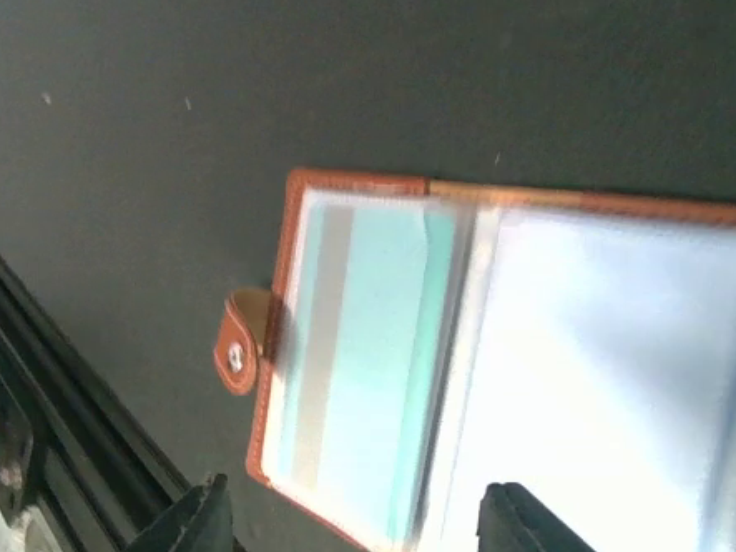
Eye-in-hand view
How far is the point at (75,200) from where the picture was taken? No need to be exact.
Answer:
Approx. 34 centimetres
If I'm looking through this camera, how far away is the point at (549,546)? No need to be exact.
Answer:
Approx. 7 centimetres
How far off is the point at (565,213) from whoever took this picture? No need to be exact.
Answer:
Approx. 15 centimetres
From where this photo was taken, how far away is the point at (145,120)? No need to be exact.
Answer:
Approx. 29 centimetres
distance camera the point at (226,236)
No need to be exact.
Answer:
Approx. 24 centimetres
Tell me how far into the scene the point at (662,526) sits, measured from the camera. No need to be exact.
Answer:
Approx. 13 centimetres
